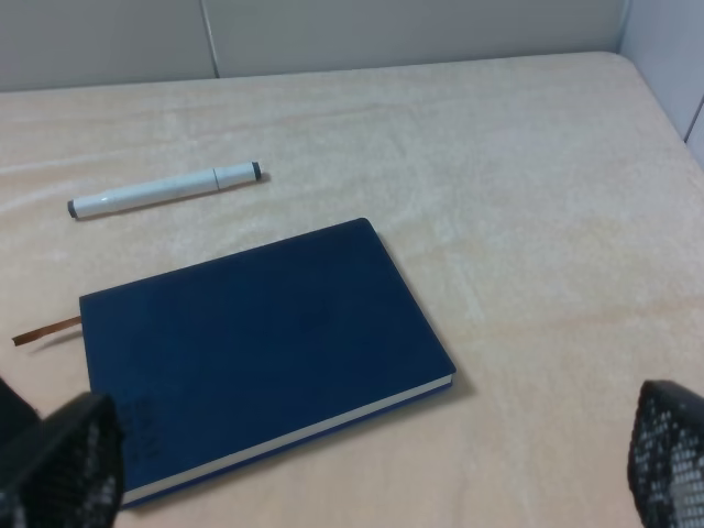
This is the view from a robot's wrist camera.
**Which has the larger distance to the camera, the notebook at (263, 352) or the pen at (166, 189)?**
The pen

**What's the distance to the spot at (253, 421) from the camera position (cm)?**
38.6 cm

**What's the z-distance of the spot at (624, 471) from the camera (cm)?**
38.0 cm

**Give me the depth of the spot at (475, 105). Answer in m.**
0.612 m

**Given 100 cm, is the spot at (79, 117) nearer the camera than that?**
Yes

